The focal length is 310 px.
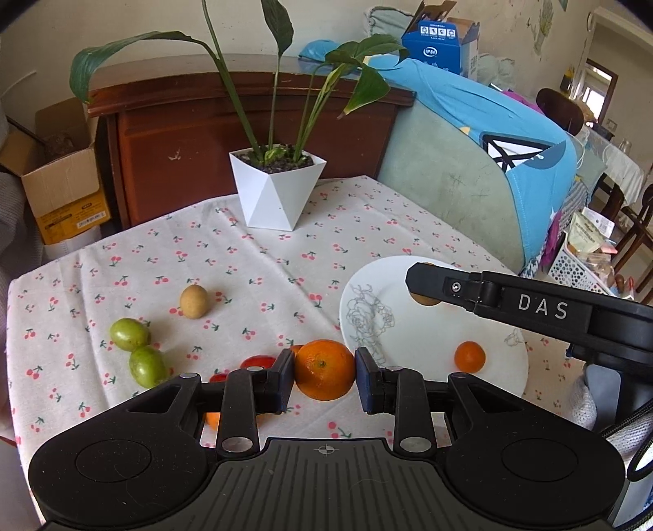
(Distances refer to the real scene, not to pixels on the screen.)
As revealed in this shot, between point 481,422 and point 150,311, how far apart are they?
0.264m

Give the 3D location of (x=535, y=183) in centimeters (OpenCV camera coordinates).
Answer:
(30.6, -14.6, 35.6)

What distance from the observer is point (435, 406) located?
89 millimetres

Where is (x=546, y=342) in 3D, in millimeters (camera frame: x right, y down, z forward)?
(274, 76, 305)

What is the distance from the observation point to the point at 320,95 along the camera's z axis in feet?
0.958

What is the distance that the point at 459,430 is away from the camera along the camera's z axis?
2.80 inches

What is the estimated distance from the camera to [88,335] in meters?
0.201

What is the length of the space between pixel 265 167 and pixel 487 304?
0.275m

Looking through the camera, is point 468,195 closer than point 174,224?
No

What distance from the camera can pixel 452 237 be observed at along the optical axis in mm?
426

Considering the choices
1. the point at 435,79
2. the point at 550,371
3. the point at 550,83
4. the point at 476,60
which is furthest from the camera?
the point at 550,83

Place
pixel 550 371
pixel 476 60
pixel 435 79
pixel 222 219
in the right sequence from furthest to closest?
pixel 476 60, pixel 435 79, pixel 222 219, pixel 550 371

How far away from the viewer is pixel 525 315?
9.9cm

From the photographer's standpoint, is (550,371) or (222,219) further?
(222,219)

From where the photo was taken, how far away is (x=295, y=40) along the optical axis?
603mm

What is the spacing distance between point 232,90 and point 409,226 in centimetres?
29.7

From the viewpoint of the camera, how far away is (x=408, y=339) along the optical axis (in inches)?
10.67

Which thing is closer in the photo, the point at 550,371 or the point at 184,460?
the point at 184,460

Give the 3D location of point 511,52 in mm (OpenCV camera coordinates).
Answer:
(988, -1232, 1055)

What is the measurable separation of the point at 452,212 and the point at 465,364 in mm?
328

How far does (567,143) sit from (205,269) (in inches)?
19.94

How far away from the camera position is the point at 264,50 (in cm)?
59.3

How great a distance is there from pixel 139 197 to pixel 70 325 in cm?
17.0
